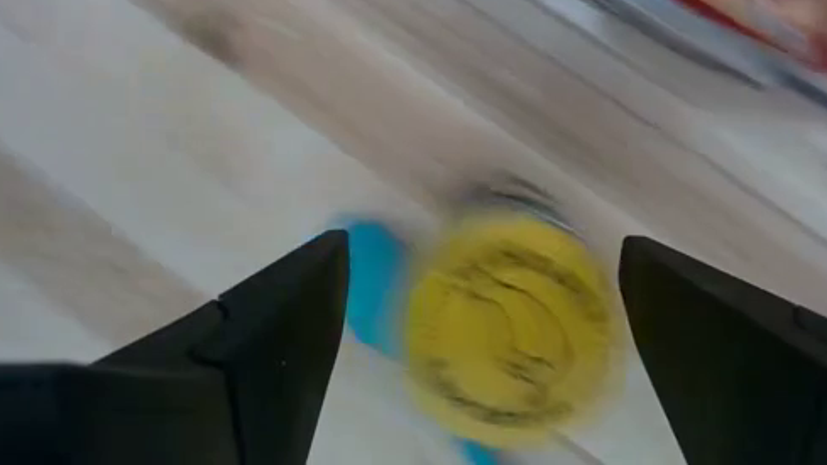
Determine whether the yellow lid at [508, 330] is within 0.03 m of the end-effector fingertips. Yep.
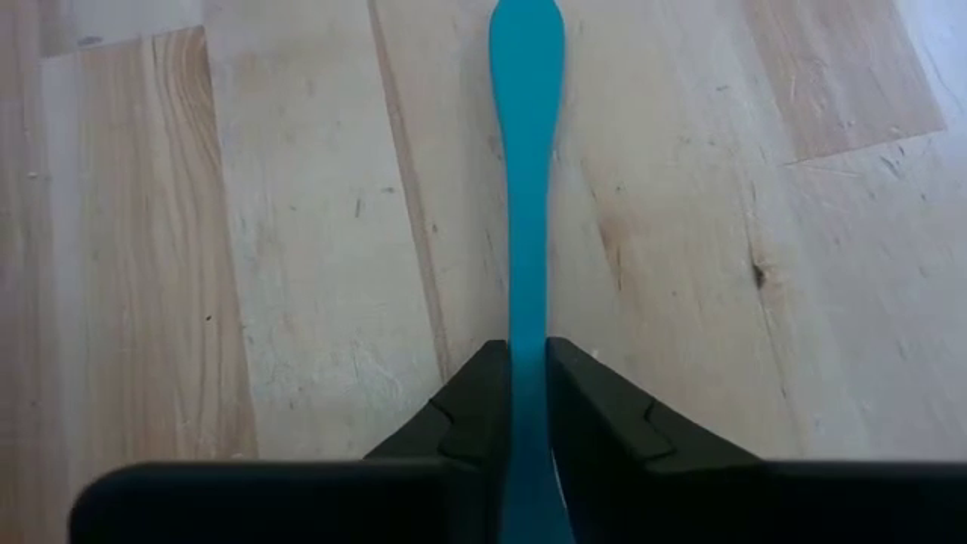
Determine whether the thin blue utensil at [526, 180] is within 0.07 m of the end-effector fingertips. Yep.
